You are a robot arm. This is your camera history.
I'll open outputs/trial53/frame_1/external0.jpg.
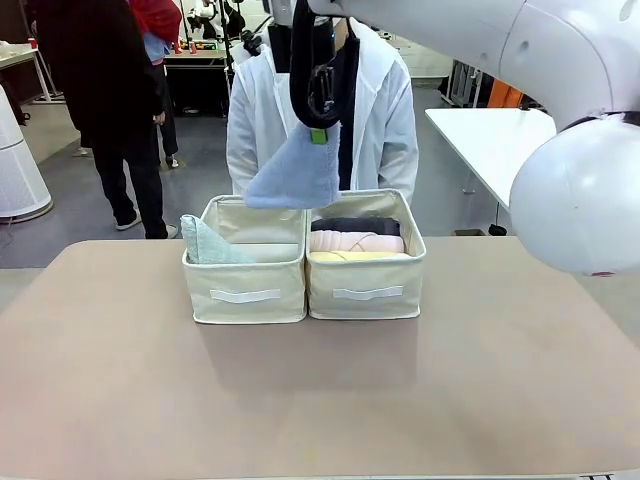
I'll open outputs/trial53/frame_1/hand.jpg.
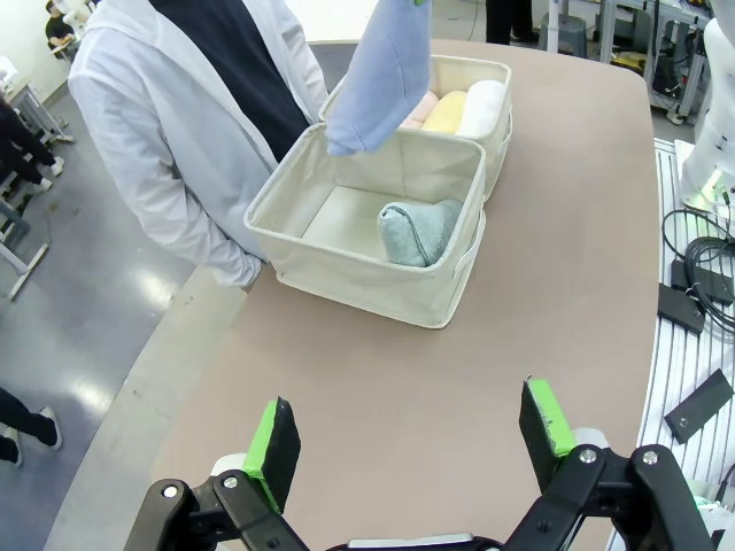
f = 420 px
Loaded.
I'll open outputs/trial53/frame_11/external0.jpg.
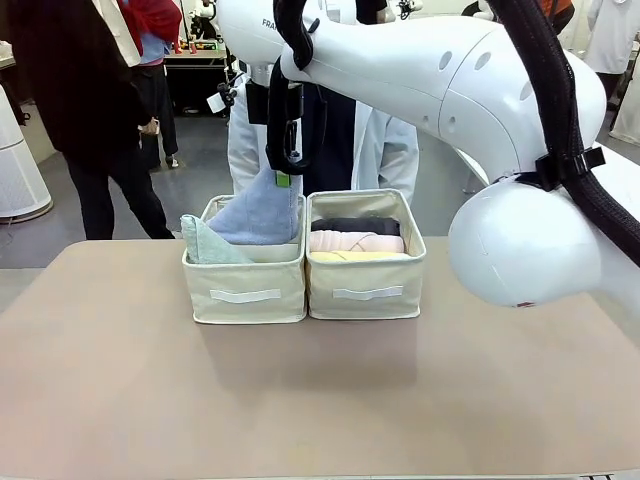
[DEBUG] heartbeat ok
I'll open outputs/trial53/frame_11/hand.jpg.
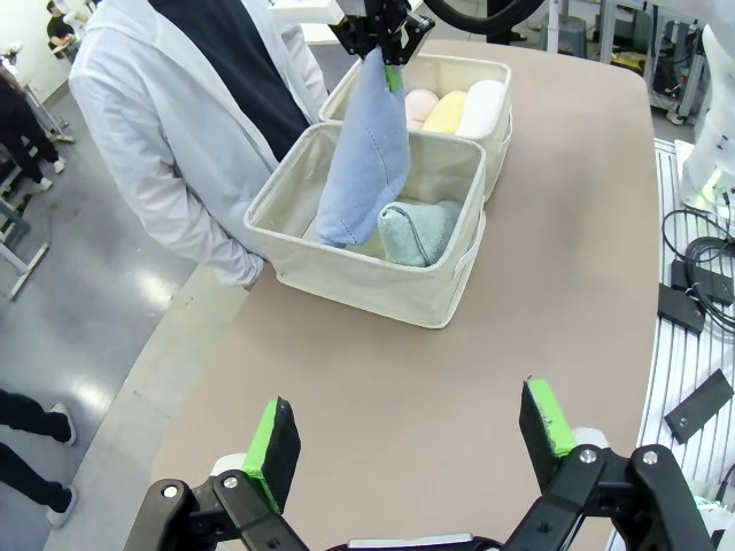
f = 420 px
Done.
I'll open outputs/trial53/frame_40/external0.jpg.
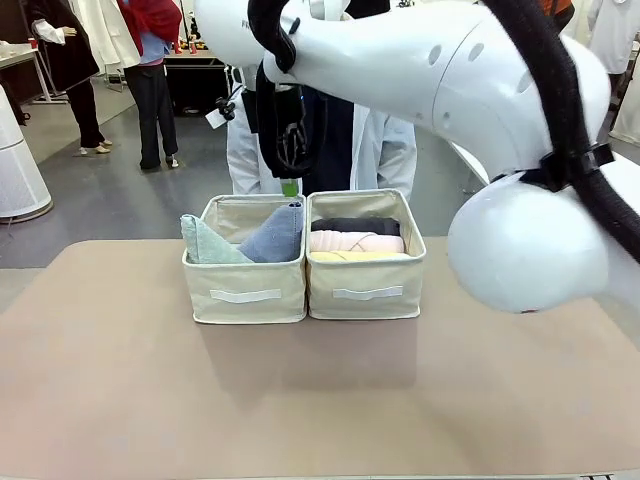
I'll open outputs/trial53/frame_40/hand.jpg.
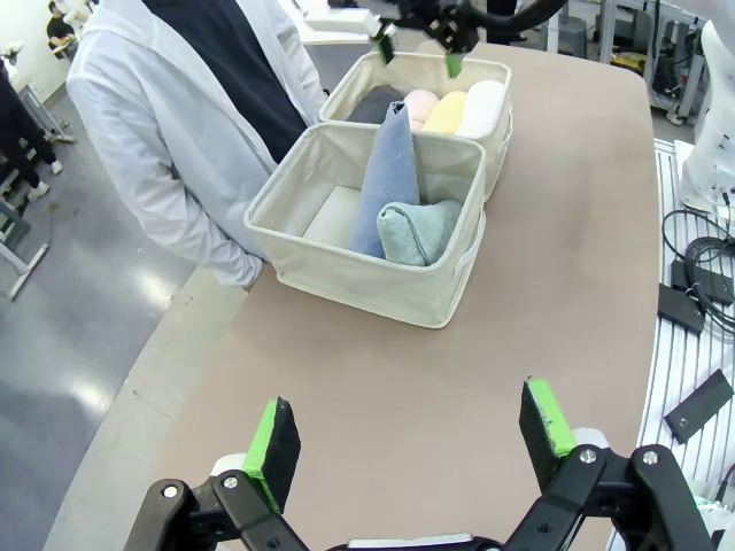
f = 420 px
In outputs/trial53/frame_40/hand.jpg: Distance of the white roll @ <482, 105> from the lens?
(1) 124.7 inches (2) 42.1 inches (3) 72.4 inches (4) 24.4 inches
4
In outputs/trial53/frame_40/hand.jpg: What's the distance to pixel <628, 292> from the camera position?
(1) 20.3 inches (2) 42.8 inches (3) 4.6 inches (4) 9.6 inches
1
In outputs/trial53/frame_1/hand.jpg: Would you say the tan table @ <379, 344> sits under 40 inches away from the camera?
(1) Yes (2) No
1
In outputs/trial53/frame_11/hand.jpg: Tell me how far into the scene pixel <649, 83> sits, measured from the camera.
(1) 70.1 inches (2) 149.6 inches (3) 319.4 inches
1
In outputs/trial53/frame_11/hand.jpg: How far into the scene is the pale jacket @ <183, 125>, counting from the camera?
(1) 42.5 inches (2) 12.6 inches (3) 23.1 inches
3
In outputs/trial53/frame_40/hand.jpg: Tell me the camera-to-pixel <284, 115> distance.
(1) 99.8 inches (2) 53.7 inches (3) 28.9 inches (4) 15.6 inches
3
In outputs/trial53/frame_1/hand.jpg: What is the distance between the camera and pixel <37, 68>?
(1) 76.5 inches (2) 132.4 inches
2
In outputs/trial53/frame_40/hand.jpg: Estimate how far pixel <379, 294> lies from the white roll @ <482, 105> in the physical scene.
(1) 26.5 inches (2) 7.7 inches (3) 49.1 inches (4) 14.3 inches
4
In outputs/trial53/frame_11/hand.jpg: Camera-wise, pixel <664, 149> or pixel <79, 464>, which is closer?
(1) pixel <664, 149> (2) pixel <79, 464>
1
